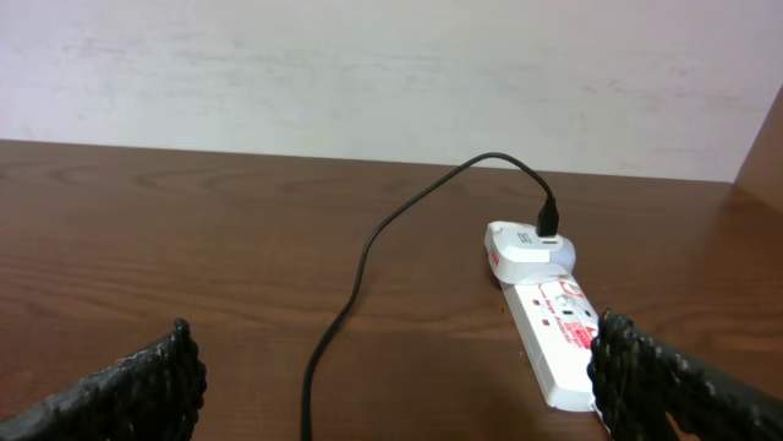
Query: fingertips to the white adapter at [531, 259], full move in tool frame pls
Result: Right 4.7in, then down 3.8in, then forward 8.5in
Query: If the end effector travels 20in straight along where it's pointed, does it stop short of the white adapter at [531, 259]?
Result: Nope
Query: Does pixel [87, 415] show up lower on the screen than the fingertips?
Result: Yep
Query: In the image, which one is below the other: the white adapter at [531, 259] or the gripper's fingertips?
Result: The gripper's fingertips
